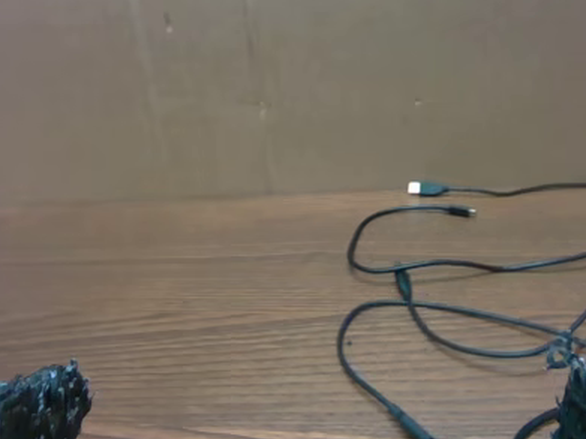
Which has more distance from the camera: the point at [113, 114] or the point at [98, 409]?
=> the point at [113, 114]
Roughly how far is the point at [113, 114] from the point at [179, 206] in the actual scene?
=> about 14.7 cm
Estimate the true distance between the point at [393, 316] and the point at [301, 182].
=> about 29.0 cm
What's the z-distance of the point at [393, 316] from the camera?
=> about 39.7 cm
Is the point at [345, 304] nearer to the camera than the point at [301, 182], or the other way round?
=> the point at [345, 304]
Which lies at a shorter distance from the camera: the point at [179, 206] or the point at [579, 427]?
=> the point at [579, 427]
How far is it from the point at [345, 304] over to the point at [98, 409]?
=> about 20.4 cm
